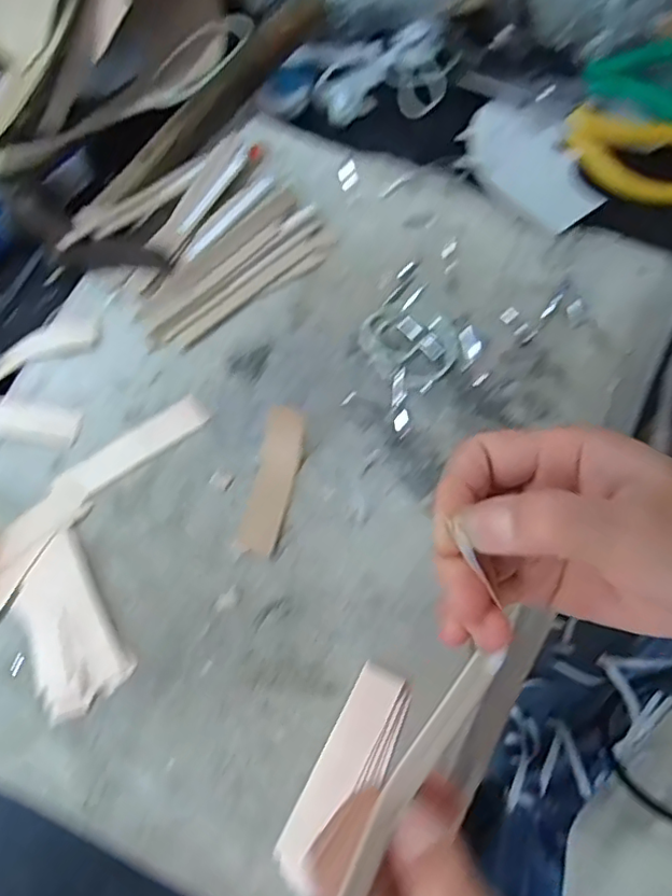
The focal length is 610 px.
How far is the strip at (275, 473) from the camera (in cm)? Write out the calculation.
Opposite edges: (293, 409), (254, 555)
Physical size ≈ 7.9 cm
Size in the image = √((293 − 254)² + (555 − 409)²) = 151 px
Depth = focal length × physical size ÷ size in the image = 610 × 7.9 ÷ 151 = 31.9 cm
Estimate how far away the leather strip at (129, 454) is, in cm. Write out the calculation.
Opposite edges: (51, 495), (197, 402)
Physical size ≈ 9.3 cm
Size in the image = √((197 − 51)² + (495 − 402)²) = 173 px
Depth = focal length × physical size ÷ size in the image = 610 × 9.3 ÷ 173 = 32.8 cm
